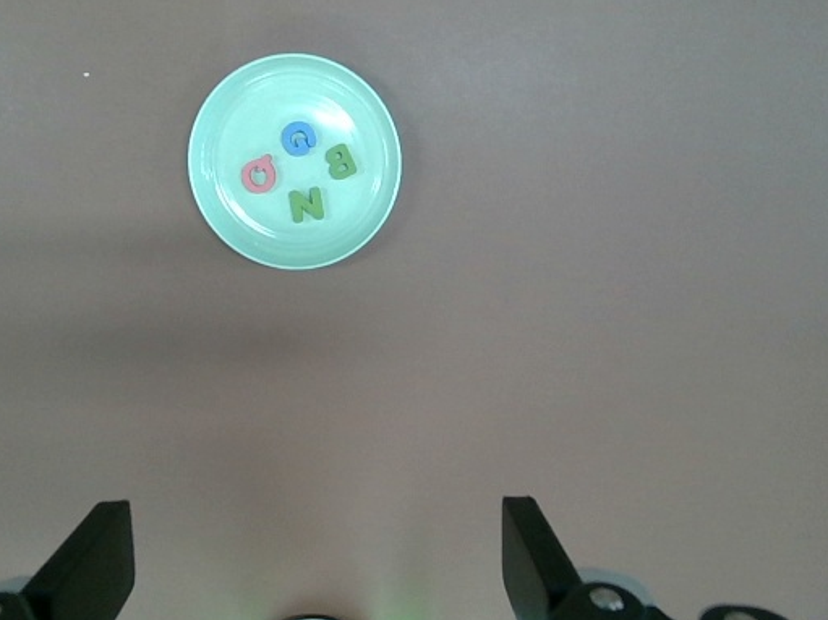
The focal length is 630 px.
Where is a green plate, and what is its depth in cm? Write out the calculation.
Location: (295, 152)
Edge pixels: (218, 85), (369, 236)
Apparent span = √((369 − 218)² + (236 − 85)²) = 214 px
Real span ≈ 19.6 cm
Depth = focal length × real span / apparent span = 630 × 19.6 / 214 = 57.7 cm
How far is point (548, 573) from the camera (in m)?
0.113
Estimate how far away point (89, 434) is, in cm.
66.8
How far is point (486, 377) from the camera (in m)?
0.649
